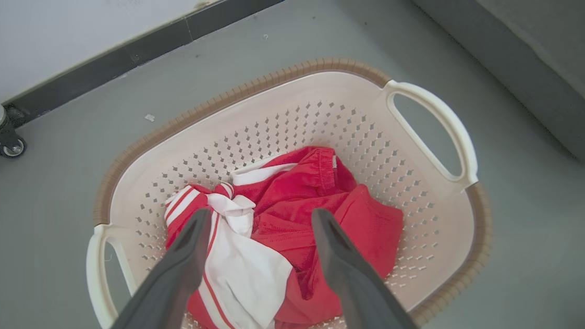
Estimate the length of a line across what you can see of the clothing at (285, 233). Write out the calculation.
Actual span ≈ 19.6 cm
Edge pixels: (259, 161), (317, 322)
Span in pixels = sqrt((317 - 259)^2 + (322 - 161)^2) = 171 px
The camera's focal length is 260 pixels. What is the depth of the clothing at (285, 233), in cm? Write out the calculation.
Depth = focal length * actual span / span in pixels = 260 * 19.6 / 171 = 29.8 cm
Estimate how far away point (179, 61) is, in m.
0.447
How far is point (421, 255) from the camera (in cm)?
23.4
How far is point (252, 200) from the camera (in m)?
0.323
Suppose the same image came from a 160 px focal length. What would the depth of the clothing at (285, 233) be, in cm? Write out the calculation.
Depth = focal length * actual span / span in pixels = 160 * 19.6 / 171 = 18.3 cm
